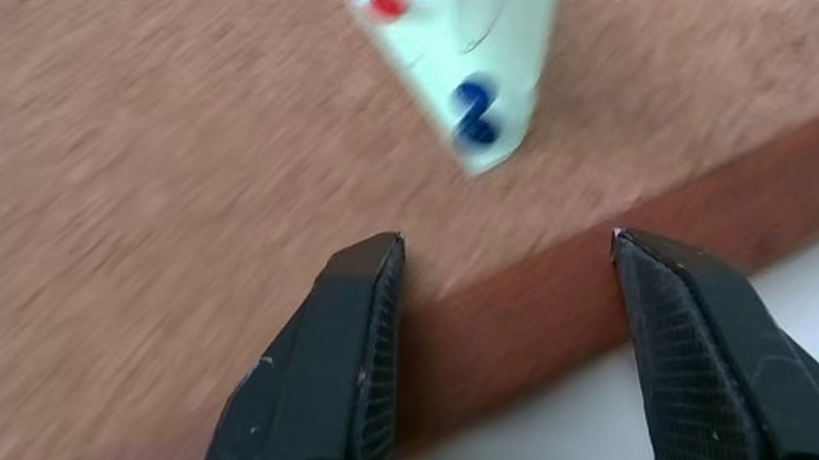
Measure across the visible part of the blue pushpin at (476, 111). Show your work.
True size ≈ 1.3 cm
Endpoints: (476, 77), (476, 147)
Size in the image = 147 − 77 = 70 px
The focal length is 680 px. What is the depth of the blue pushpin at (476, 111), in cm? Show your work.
Depth = focal length × true size / size in the image = 680 × 1.3 / 70 = 12.6 cm
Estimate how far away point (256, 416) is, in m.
0.063
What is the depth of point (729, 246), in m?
0.109
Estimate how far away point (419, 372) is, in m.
0.096
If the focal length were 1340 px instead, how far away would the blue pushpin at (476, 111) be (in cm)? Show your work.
Depth = focal length × true size / size in the image = 1340 × 1.3 / 70 = 24.9 cm
